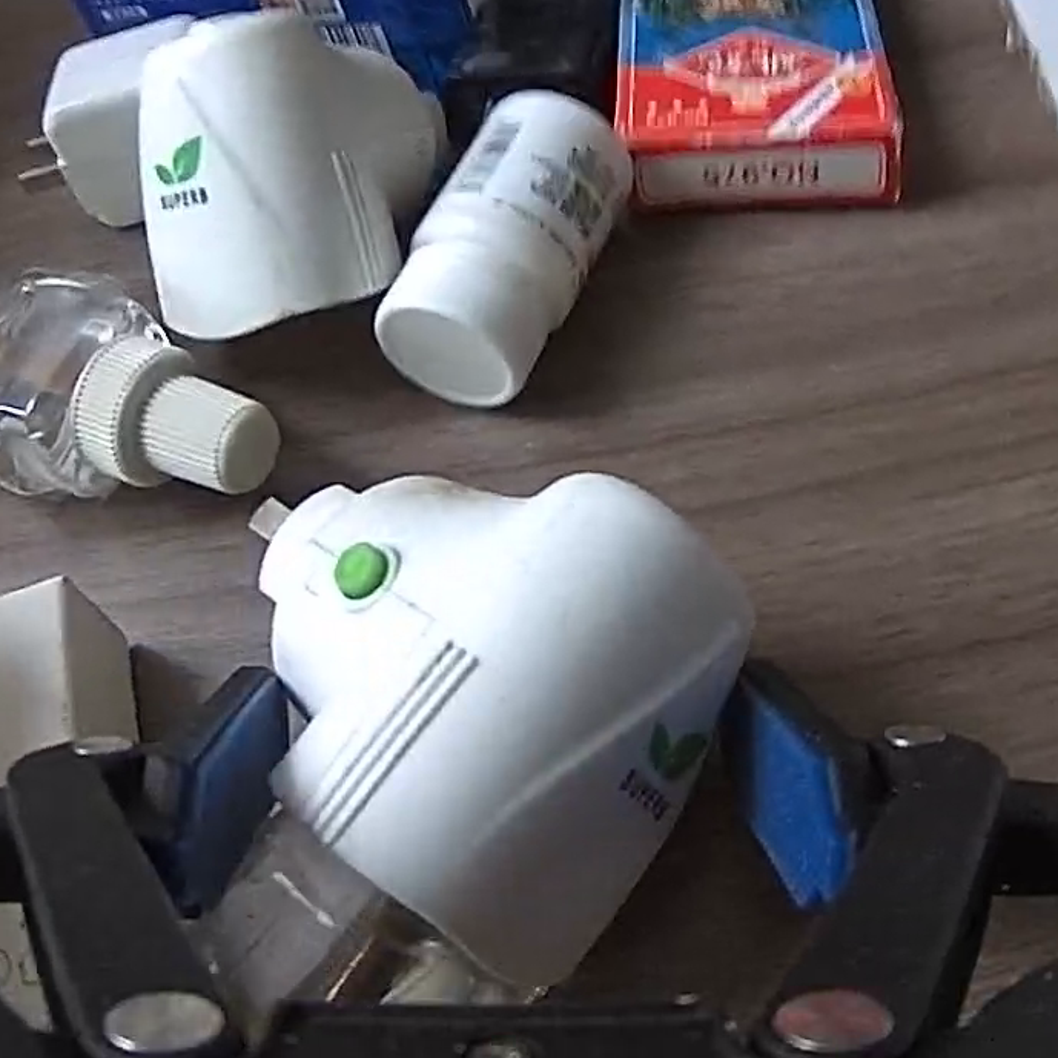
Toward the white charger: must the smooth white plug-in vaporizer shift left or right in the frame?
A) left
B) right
A) left
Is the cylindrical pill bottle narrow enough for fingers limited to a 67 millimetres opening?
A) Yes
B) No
A) Yes
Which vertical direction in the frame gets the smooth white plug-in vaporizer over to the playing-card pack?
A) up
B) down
A) up
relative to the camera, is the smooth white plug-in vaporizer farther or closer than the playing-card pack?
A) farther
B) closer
B) closer
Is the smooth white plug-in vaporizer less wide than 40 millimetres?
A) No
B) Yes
A) No
